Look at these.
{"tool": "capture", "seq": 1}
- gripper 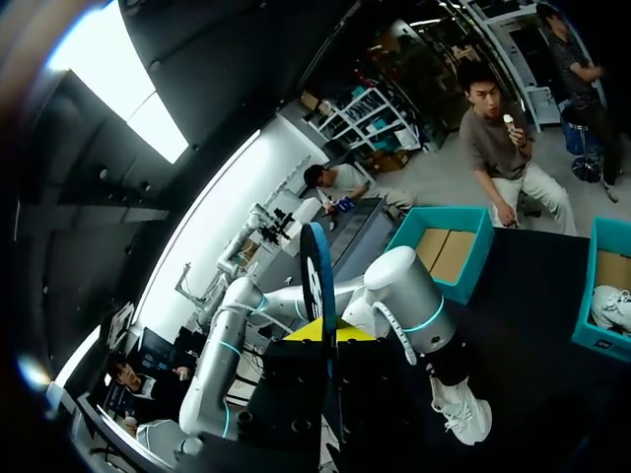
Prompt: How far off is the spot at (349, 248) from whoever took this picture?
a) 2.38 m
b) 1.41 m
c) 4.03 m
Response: b) 1.41 m

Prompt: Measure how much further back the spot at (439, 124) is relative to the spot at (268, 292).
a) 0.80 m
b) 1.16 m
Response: a) 0.80 m

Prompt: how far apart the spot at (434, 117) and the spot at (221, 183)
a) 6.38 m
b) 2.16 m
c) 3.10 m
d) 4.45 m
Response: d) 4.45 m

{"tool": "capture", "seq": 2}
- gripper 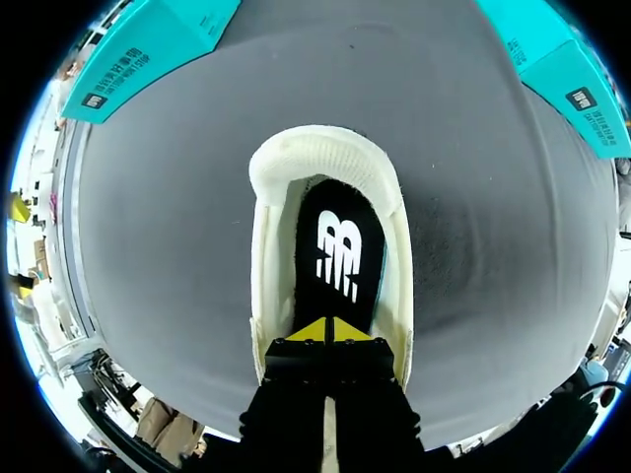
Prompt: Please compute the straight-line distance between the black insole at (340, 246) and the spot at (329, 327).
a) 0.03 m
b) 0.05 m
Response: b) 0.05 m

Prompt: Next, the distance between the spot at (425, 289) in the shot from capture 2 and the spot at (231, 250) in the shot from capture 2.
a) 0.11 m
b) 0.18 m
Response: b) 0.18 m

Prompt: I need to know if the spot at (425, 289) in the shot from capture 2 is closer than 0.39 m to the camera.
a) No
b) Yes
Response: b) Yes

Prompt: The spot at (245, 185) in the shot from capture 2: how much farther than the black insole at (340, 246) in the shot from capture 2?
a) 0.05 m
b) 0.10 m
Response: a) 0.05 m

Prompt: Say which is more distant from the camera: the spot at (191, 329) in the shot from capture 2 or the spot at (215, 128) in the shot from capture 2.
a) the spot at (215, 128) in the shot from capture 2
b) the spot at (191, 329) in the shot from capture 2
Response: b) the spot at (191, 329) in the shot from capture 2

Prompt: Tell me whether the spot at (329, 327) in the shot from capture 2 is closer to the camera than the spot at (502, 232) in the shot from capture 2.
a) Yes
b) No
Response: a) Yes

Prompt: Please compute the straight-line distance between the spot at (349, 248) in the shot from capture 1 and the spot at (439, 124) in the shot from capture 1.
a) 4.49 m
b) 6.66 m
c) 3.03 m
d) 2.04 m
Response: c) 3.03 m

